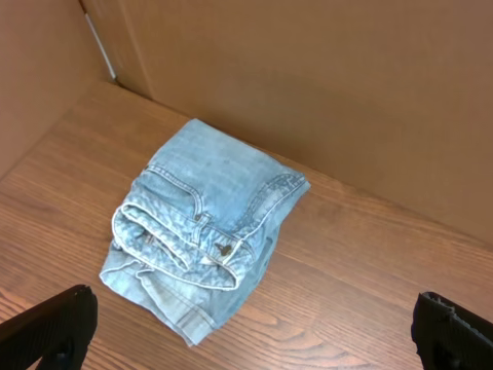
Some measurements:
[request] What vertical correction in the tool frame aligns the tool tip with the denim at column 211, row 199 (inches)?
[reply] down 6.2
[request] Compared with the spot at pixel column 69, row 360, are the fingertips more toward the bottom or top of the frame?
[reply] top
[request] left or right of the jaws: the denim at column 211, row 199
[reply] left
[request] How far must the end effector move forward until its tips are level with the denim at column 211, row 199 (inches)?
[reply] 13.9
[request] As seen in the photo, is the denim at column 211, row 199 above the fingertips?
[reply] yes
